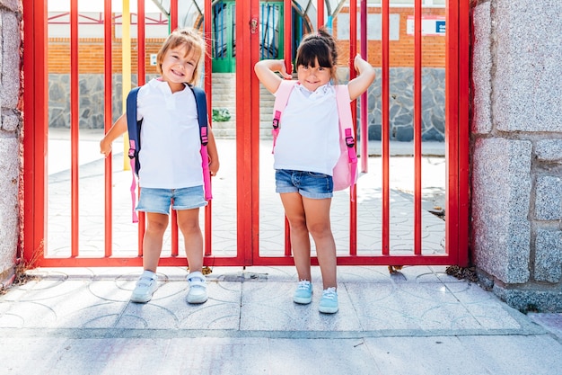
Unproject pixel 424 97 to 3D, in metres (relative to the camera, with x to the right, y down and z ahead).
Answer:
(3.58, -2.25, 13.82)

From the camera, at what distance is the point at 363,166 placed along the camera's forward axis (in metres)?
8.12

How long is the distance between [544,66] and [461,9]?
23.8 inches

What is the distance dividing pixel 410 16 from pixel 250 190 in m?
12.9

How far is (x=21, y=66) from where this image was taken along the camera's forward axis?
289cm

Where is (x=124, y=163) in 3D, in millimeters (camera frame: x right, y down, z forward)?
(-2310, -357, 8141)

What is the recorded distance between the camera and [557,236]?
2568mm

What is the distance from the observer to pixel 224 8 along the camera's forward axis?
49.6 feet

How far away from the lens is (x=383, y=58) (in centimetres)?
297

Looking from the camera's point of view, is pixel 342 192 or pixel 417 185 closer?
pixel 417 185

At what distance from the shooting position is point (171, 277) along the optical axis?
9.82 feet

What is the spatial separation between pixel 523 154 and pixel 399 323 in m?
0.97

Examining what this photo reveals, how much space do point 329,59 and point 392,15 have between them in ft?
42.3

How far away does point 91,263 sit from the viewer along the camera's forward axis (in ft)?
9.75

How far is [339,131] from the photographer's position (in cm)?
258

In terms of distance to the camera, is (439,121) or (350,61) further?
(439,121)

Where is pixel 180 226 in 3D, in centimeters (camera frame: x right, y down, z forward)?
(-49, 19, 270)

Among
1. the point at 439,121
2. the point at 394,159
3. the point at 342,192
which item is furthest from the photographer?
the point at 439,121

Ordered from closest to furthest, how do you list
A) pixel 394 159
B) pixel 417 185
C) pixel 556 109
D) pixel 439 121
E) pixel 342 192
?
pixel 556 109 < pixel 417 185 < pixel 342 192 < pixel 394 159 < pixel 439 121

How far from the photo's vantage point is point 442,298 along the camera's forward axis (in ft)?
8.79

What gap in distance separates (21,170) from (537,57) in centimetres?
262

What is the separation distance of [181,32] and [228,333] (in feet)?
4.53

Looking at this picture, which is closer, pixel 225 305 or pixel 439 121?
pixel 225 305
